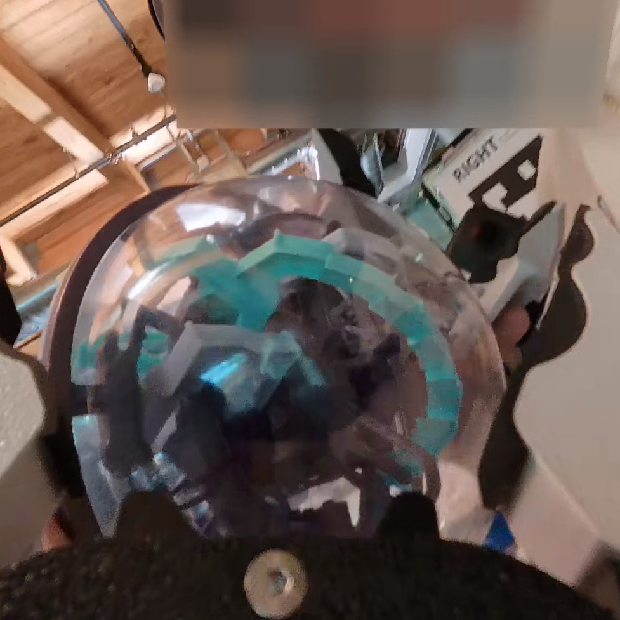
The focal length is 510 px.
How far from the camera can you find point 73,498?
0.141 metres

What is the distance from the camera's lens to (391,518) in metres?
0.064

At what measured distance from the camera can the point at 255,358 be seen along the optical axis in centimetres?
13.8

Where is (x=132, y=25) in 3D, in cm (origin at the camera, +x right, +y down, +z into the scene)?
(-109.9, -177.3, 287.6)

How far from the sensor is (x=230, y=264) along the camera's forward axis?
14.2cm

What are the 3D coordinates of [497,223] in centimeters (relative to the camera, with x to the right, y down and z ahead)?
(12.2, -6.0, 33.8)

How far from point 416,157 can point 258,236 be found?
4862 mm

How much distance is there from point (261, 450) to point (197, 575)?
0.276 feet

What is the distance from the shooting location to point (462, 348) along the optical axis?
0.154 m

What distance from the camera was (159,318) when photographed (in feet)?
0.459

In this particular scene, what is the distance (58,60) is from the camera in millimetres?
2824

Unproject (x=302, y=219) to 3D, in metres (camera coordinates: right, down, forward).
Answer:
(-0.002, -0.028, 0.150)

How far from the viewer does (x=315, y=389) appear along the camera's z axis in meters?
0.140

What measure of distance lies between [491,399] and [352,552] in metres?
0.116

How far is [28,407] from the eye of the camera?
0.236 ft
